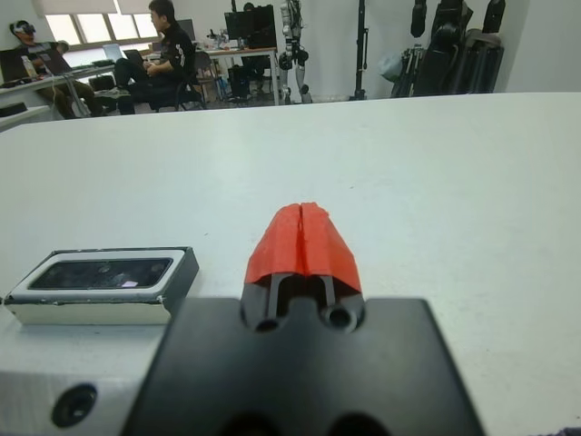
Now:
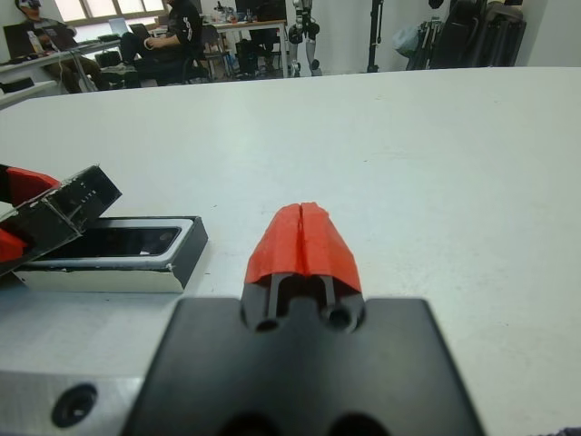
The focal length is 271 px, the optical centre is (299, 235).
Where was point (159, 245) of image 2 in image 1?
[150, 277]
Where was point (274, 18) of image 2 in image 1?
[265, 46]
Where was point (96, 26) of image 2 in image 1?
[91, 52]
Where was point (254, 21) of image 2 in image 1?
[246, 48]
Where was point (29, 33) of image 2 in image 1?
[23, 57]
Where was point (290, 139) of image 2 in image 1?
[280, 166]
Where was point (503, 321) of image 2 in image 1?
[484, 346]
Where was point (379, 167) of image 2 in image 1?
[365, 193]
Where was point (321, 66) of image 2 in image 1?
[311, 91]
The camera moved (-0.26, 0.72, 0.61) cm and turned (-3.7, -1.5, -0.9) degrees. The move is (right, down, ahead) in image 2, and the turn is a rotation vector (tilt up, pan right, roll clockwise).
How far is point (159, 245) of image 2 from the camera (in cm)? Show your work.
Match in image 1: (150, 277)
Lens distortion: small
With the camera's turn undone = (150, 277) rotated by (3.7, 1.5, 0.9) degrees = (160, 257)
Shift in y = 257 - 245 = 12 px
Pixels from centre = 257 - 235 = 22 px
Depth = (focal length * move down - pixels from centre * move ahead) / shift = (271 * 0.72 - 22 * 0.61) / 12 = (195.12 - 13.42) / 12 = 181.7 / 12 = 15.1 cm
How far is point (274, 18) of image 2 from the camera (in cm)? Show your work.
Match in image 1: (265, 46)
Lens distortion: small
With the camera's turn undone = (265, 46) rotated by (3.7, 1.5, 0.9) degrees = (274, 19)
Shift in y = 19 - 18 = 1 px, too small to triangulate
Estimated depth ≈ 238.4 cm
